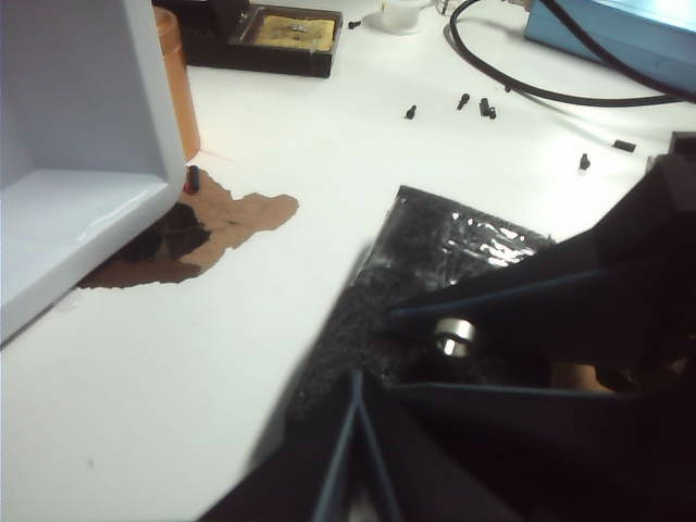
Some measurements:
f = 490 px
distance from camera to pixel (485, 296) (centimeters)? 10.6 cm
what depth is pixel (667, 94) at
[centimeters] 29.6 cm
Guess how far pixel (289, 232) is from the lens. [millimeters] 216 mm
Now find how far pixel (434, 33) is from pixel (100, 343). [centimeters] 30.5 cm
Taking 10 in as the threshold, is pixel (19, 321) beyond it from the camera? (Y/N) N
